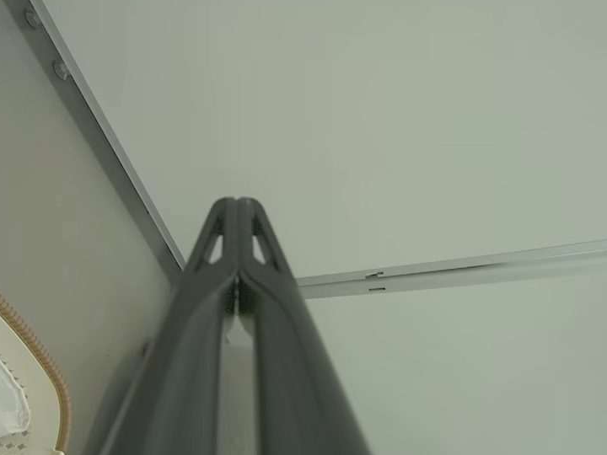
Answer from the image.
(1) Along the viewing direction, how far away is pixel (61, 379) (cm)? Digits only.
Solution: 42.4
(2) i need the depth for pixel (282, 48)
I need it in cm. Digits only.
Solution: 59.2
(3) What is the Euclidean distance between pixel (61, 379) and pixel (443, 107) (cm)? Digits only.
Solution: 62.9
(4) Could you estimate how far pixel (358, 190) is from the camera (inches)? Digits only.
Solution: 29.7
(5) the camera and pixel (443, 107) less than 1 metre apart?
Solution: Yes
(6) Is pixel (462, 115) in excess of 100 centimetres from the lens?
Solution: No
